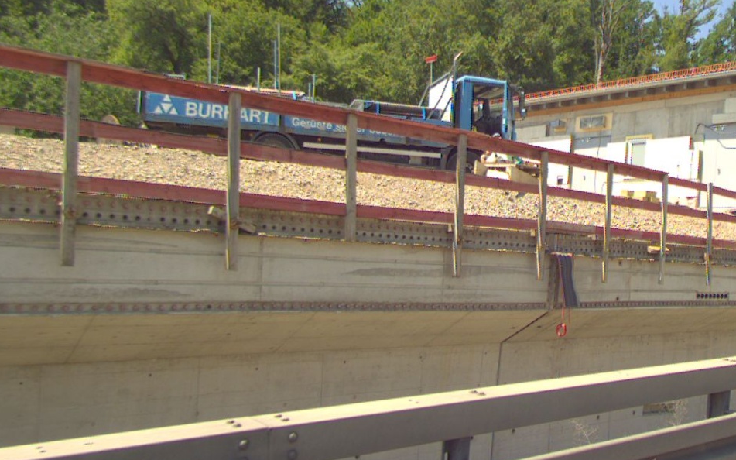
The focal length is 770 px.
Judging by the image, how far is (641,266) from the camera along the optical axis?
43.3ft

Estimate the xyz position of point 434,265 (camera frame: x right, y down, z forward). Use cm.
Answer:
(93, 47, 1059)

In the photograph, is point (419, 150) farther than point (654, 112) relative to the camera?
No

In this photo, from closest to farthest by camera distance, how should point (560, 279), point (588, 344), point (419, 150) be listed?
point (560, 279)
point (588, 344)
point (419, 150)

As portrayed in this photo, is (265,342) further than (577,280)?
No

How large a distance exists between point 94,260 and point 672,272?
1002 cm

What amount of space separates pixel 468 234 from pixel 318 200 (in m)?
2.28

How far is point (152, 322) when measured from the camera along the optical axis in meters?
8.78

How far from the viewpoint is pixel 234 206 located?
8.84 metres

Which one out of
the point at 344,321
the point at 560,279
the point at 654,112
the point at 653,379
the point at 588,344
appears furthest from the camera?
the point at 654,112

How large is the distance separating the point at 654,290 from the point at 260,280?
25.3 feet

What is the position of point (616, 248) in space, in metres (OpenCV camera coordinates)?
(4.30, 0.30, 12.82)

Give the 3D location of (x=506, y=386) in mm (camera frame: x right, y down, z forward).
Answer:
(2375, 2564, 12848)

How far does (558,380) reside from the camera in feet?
44.5

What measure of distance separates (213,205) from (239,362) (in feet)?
7.82

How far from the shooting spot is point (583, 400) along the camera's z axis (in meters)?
14.0

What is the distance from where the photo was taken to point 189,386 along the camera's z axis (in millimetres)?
9921

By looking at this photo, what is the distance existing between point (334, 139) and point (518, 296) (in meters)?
9.20

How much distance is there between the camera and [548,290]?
11829mm

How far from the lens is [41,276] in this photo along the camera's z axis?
800 centimetres

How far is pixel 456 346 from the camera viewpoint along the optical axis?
40.1 ft

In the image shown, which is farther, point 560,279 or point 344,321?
point 560,279

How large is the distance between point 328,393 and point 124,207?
4038mm
